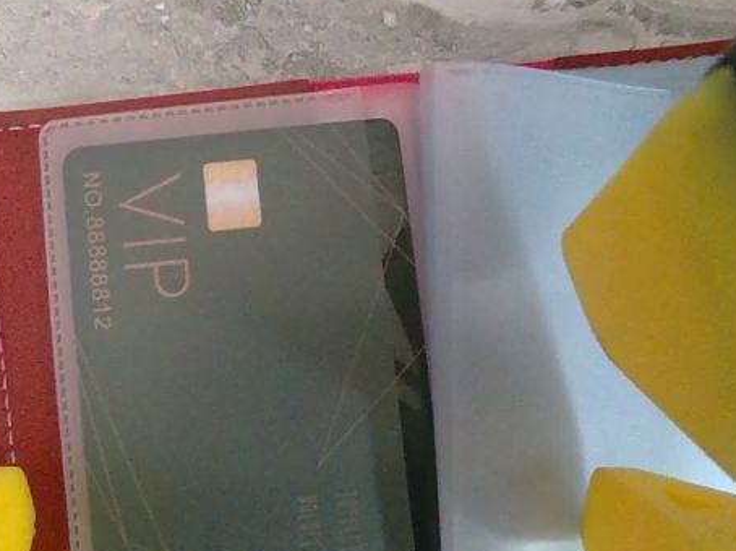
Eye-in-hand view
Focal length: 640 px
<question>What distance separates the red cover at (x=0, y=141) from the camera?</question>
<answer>around 10.9 cm</answer>
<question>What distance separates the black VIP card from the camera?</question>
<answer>around 10.0 cm</answer>
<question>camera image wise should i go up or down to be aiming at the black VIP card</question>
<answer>up</answer>
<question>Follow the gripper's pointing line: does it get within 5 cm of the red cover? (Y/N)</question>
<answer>N</answer>
